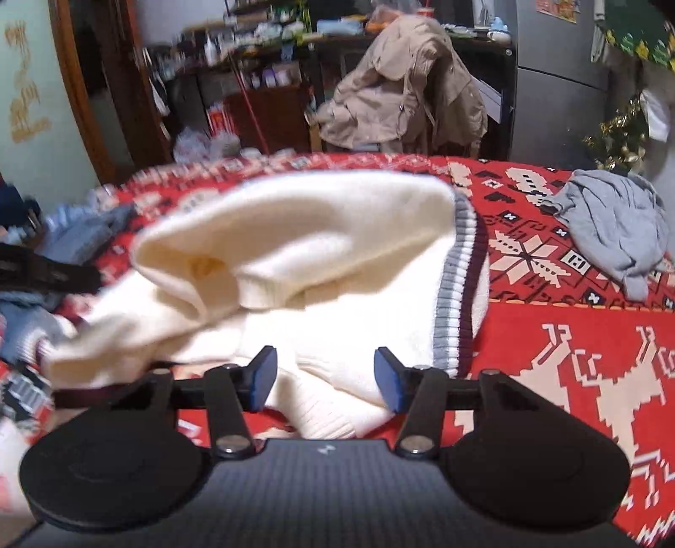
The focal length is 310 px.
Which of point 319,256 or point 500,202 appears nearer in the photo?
point 319,256

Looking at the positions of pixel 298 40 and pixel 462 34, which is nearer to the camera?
pixel 462 34

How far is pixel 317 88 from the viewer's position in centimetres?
137.3

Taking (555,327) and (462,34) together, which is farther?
(462,34)

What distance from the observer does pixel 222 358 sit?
21.7 centimetres

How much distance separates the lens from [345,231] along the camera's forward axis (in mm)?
191

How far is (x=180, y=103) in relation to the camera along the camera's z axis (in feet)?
6.651

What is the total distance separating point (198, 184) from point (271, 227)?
1.193 ft

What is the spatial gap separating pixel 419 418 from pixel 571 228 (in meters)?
0.333

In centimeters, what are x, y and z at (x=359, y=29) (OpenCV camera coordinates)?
(15.4, -113.7, 109.5)

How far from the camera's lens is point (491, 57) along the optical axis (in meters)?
1.008

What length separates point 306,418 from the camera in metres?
0.159

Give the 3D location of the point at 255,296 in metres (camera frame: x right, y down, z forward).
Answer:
(-0.050, 0.013, 0.221)

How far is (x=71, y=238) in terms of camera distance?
358 millimetres

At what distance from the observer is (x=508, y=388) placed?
75 mm

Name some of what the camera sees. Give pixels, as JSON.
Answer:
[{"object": "crumpled grey garment", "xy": [621, 228]}]

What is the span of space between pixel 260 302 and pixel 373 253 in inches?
3.45

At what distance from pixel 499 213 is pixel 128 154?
10.726 ft
